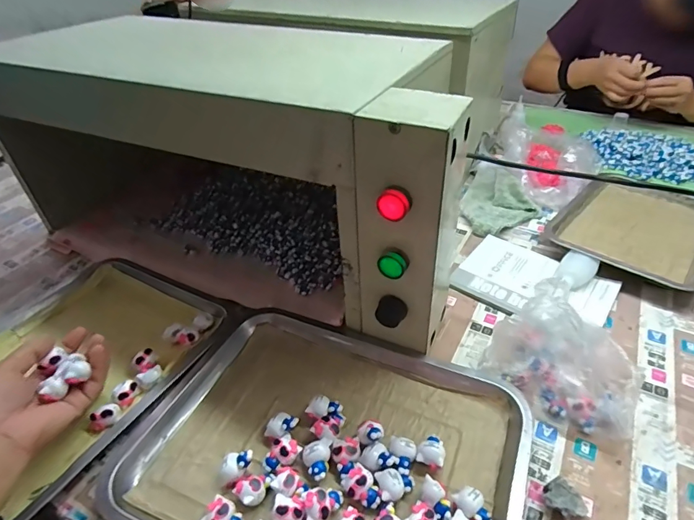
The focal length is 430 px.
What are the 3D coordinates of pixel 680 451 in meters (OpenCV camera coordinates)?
(0.320, 0.184, 0.393)

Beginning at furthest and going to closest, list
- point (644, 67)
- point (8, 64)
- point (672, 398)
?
point (644, 67) > point (8, 64) > point (672, 398)

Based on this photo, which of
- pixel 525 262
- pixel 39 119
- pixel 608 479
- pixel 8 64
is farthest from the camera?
pixel 39 119

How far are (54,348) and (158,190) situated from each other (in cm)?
39.1

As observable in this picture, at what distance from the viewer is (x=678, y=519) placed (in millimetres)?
350

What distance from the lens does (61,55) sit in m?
0.780

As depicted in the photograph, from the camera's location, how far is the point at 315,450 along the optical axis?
39.2cm

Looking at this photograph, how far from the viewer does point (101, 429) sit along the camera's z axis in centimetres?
44.5

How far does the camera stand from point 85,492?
0.399 m

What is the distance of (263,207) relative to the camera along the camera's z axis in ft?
2.319

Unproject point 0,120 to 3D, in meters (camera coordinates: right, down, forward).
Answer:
(-0.489, -0.198, 0.640)

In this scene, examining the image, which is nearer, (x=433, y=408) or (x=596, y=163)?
(x=433, y=408)

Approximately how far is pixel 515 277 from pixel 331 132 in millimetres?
349

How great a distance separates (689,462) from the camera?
15.13 inches

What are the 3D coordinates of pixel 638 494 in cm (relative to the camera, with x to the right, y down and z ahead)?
(25.9, 20.9, 36.6)

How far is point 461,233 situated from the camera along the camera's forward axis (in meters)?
0.680

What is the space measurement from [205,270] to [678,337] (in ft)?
2.059

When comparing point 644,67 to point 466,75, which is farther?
point 644,67

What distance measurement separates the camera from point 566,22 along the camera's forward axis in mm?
1007

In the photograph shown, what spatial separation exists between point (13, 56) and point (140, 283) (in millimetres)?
402

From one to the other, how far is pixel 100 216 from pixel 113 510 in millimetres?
537

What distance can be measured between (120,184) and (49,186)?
103 mm

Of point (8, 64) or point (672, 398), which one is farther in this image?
point (8, 64)
